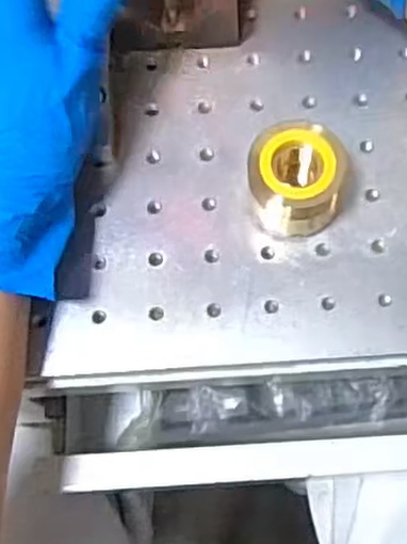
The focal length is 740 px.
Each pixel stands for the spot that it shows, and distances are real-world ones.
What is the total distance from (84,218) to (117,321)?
0.051 meters

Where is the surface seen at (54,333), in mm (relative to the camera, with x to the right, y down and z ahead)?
(-64, 26, 325)

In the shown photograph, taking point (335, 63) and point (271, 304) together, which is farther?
point (335, 63)

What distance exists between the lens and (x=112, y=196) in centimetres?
34.3

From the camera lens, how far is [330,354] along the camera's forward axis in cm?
31.7

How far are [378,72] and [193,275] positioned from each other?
13.7 cm

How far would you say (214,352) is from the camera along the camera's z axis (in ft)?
1.045

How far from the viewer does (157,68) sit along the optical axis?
360mm

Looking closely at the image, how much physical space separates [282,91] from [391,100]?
5.3 centimetres

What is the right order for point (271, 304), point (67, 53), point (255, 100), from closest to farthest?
point (67, 53), point (271, 304), point (255, 100)

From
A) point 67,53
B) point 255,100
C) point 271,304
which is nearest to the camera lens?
point 67,53

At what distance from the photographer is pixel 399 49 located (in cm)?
35.9

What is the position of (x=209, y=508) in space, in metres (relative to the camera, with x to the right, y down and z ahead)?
(0.009, 0.313, 0.980)

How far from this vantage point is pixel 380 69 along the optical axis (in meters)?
0.357

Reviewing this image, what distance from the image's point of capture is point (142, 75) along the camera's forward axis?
1.183 ft

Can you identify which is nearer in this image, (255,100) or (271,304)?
(271,304)

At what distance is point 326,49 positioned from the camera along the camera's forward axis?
363 mm

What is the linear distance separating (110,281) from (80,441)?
108 mm

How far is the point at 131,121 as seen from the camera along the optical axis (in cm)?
35.5

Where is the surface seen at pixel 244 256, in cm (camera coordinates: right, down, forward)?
(1.9, -0.7, 32.9)

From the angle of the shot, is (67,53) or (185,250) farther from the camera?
(185,250)

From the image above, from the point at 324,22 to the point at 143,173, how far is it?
0.120 m

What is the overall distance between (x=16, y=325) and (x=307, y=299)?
0.122 m
